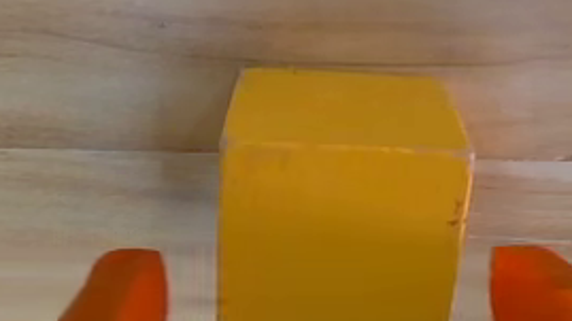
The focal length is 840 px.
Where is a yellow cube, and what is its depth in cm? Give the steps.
Location: (345, 169)
Endpoints: (220, 212), (465, 224)
Apparent size = sqrt((465 - 220)^2 + (224 - 212)^2) = 245 px
Actual size ≈ 3.7 cm
Depth = focal length * actual size / apparent size = 840 * 3.7 / 245 = 12.7 cm
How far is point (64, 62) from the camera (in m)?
0.16
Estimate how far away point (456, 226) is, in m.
0.13
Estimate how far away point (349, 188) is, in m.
0.12
